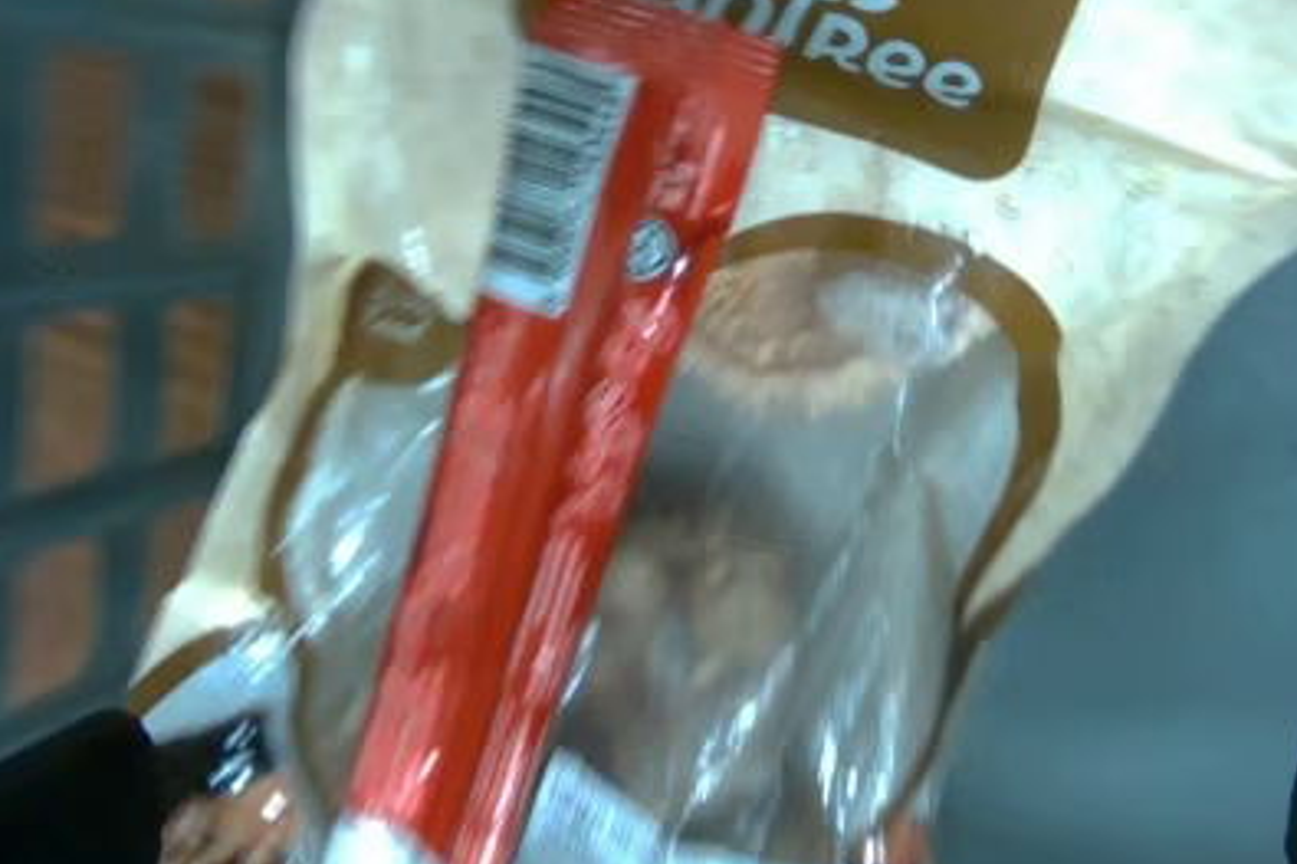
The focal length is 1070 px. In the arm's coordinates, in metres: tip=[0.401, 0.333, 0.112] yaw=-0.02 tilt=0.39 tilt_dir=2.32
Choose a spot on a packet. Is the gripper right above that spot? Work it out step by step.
Packet: pixel (993, 254)
Where the gripper would land: (822, 552)
Error right in the image ≈ 0.021 m
Error up in the image ≈ 0.043 m
Image right, in the arm's axes = (cos(yaw), sin(yaw)) = (cos(-0.02), sin(-0.02)) = (1.000, -0.020)
Image up, in the arm's axes = (-sin(yaw), cos(yaw)) = (0.020, 1.000)
Move = error right × image right + error up × image up = 0.021 × (1.000, -0.020) + 0.043 × (0.020, 1.000) = (0.022, 0.043) m
Target = tip + move = (0.401, 0.333) + (0.022, 0.043) = (0.423, 0.376) m
Length of the move = √(0.022² + 0.043²) = 0.048 m
Lined up (within 0.02 m)? 0.048 ≥ 0.02, so no
